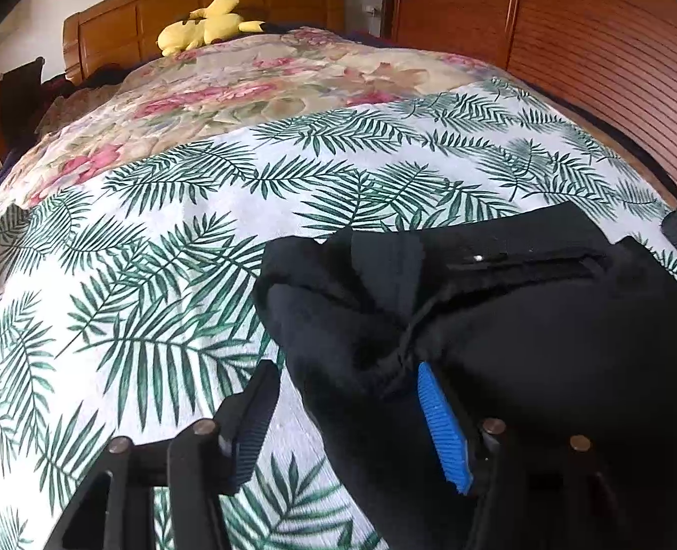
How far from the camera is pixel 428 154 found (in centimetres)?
31.7

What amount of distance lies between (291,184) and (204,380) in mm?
189

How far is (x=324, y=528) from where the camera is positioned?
9.9cm

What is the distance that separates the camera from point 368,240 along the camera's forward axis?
0.16 metres

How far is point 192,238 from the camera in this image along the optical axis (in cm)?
22.3

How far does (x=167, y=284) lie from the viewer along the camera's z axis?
0.19m

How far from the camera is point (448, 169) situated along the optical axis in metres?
0.30

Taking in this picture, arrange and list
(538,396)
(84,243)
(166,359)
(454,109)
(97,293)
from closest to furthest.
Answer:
(538,396)
(166,359)
(97,293)
(84,243)
(454,109)

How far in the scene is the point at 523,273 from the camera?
162 millimetres

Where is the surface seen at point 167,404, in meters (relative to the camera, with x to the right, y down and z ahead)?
(-0.092, 0.067, 0.136)

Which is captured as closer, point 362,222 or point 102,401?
point 102,401

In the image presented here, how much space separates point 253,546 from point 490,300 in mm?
169

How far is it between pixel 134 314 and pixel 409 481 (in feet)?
0.62

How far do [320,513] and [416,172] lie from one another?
0.29 m

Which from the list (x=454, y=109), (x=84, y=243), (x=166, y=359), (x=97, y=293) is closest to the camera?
(x=166, y=359)

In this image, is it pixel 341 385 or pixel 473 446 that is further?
pixel 341 385

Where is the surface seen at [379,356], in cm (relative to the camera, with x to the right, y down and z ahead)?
(1.8, 3.5, 13.1)

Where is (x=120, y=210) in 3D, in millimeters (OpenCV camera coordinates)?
(-223, -68, 254)

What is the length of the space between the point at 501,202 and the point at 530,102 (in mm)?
341

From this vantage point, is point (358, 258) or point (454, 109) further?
point (454, 109)

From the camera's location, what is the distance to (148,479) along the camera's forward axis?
0.06 metres

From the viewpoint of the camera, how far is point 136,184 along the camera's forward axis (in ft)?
0.93

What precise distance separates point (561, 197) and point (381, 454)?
33.0 cm
